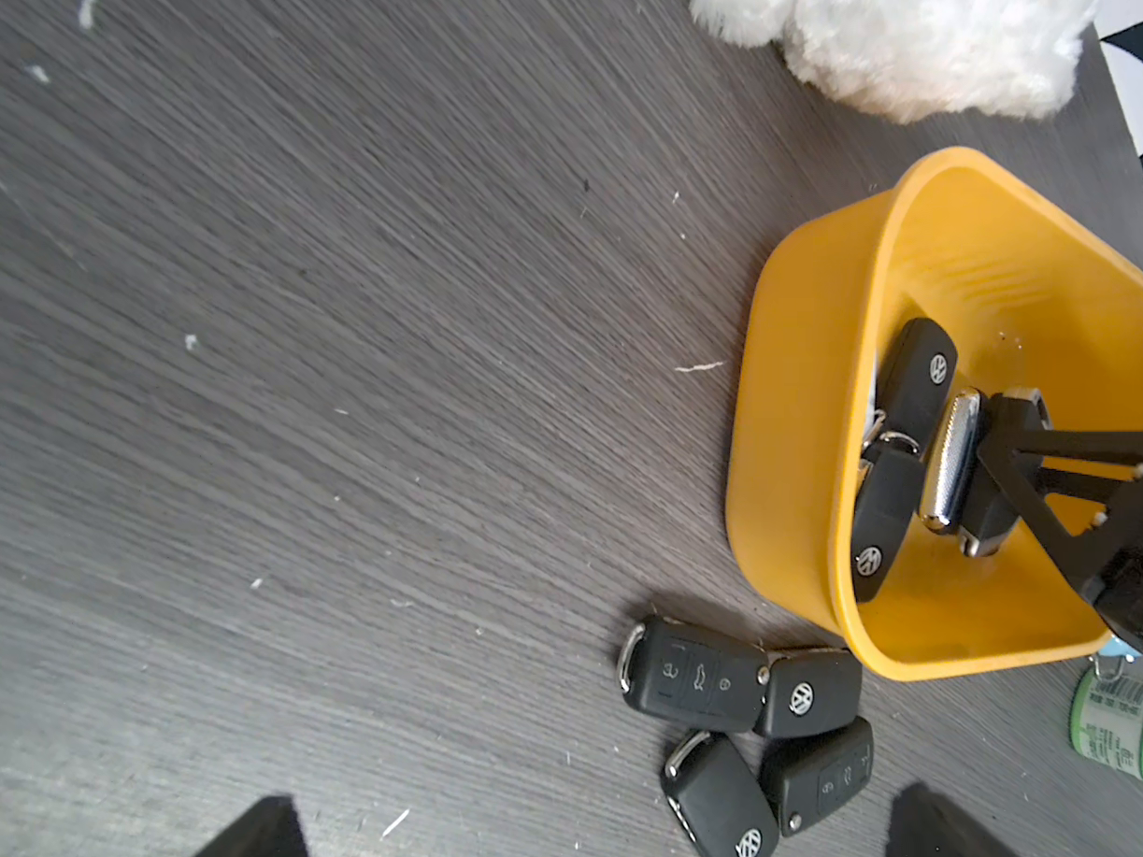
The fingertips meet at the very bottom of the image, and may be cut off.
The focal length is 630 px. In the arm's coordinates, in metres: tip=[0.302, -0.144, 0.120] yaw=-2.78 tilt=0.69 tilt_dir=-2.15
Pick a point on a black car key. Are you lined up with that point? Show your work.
Black car key: pixel (953, 463)
Going straight down, the gripper lands at: (385, 638)
Gap right in the image ~ 0.259 m
Gap up in the image ~ 0.040 m
Image right, in the arm's axes = (cos(yaw), sin(yaw)) = (cos(-2.78), sin(-2.78)) = (-0.935, -0.354)
Image up, in the arm's axes = (-sin(yaw), cos(yaw)) = (0.354, -0.935)
Move = gap right * image right + gap up * image up = 0.259 * (-0.935, -0.354) + 0.040 * (0.354, -0.935) = (-0.228, -0.129) m
Goal = tip + move = (0.302, -0.144) + (-0.228, -0.129) = (0.074, -0.273) m
Length of the move = sqrt((-0.228)**2 + (-0.129)**2) = 0.262 m
Lined up (within 0.02 m)? 0.262 >= 0.02, so no
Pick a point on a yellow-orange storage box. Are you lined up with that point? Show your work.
Yellow-orange storage box: pixel (794, 376)
Going straight down, the gripper lands at: (385, 638)
Gap right in the image ~ 0.125 m
Gap up in the image ~ 0.074 m
Image right, in the arm's axes = (cos(yaw), sin(yaw)) = (cos(-2.78), sin(-2.78)) = (-0.935, -0.354)
Image up, in the arm's axes = (-sin(yaw), cos(yaw)) = (0.354, -0.935)
Move = gap right * image right + gap up * image up = 0.125 * (-0.935, -0.354) + 0.074 * (0.354, -0.935) = (-0.091, -0.113) m
Goal = tip + move = (0.302, -0.144) + (-0.091, -0.113) = (0.211, -0.257) m
Length of the move = sqrt((-0.091)**2 + (-0.113)**2) = 0.145 m
Lined up (within 0.02 m)? 0.145 >= 0.02, so no
